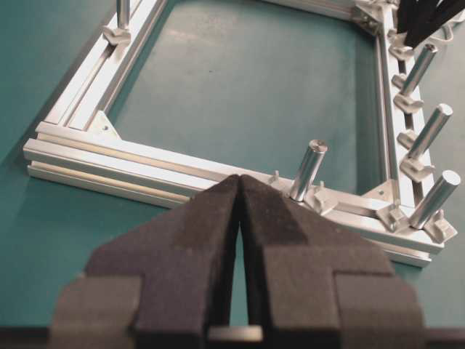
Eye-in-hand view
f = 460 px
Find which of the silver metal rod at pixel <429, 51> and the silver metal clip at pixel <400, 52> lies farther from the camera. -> the silver metal clip
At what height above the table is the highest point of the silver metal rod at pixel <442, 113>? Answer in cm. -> 8.3 centimeters
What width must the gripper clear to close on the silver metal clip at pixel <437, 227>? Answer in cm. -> 1.8 centimeters
